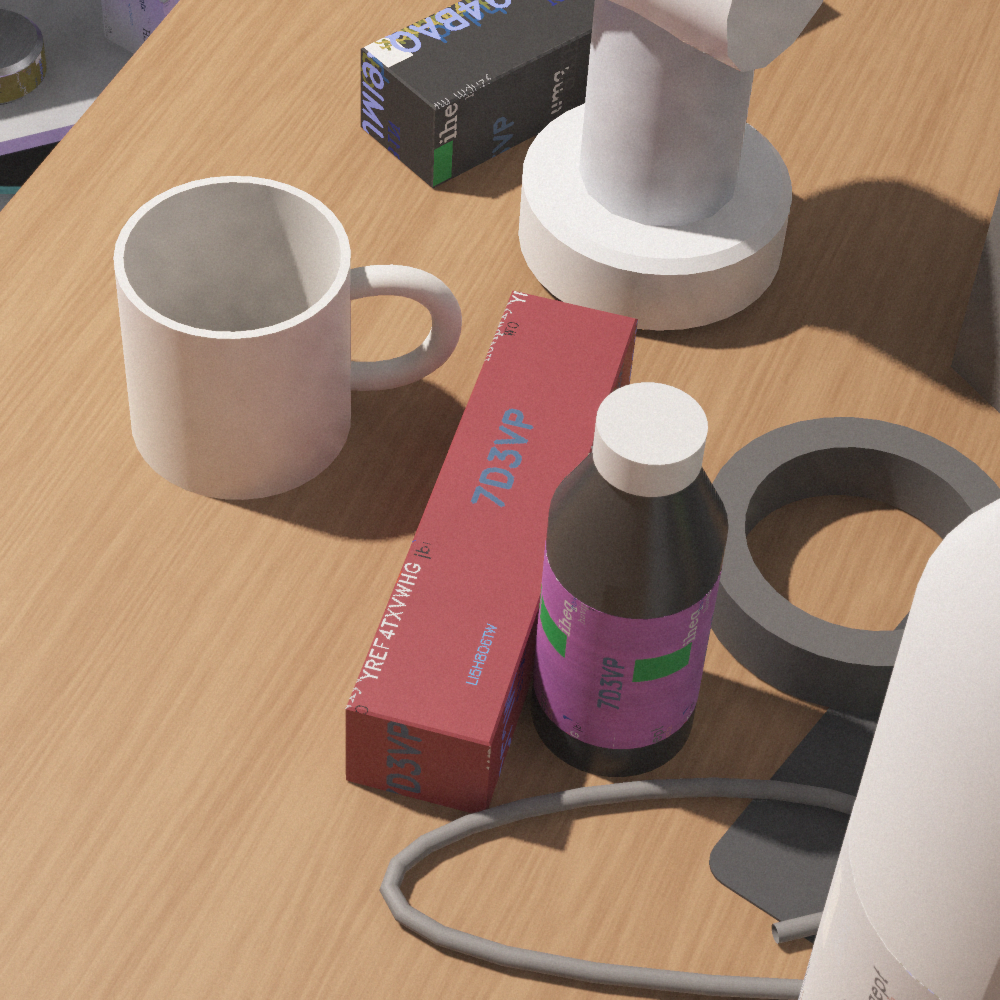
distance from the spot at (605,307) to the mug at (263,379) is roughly 148 millimetres
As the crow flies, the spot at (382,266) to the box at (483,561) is 107 millimetres.
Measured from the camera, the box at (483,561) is 720 millimetres away.
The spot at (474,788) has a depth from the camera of 695 millimetres.
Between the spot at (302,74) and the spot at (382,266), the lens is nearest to the spot at (382,266).
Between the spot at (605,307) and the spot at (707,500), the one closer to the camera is the spot at (707,500).
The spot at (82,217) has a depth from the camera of 867 millimetres.
